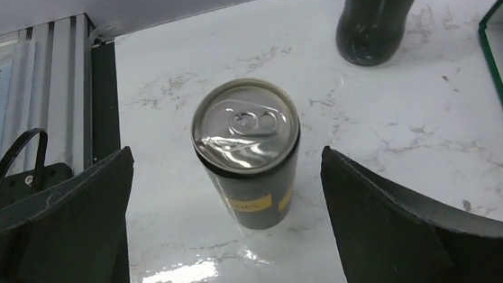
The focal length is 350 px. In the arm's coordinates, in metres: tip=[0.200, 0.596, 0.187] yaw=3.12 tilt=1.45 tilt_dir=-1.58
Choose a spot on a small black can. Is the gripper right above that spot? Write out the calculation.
Small black can: pixel (245, 154)
Spot straight below the gripper: (233, 185)
Offset right in the image ≈ 0.007 m
Offset up in the image ≈ 0.012 m
Image right, in the arm's axes = (cos(yaw), sin(yaw)) = (cos(3.12), sin(3.12)) = (-1.000, 0.022)
Image up, in the arm's axes = (-sin(yaw), cos(yaw)) = (-0.022, -1.000)
Move = offset right * image right + offset up * image up = 0.007 * (-1.000, 0.022) + 0.012 * (-0.022, -1.000) = (-0.007, -0.012) m
New position = tip + move = (0.200, 0.596) + (-0.007, -0.012) = (0.193, 0.584) m
Distance to move = sqrt((-0.007)^2 + (-0.012)^2) = 0.014 m
Lined up (within 0.02 m)? 0.014 < 0.02, so yes
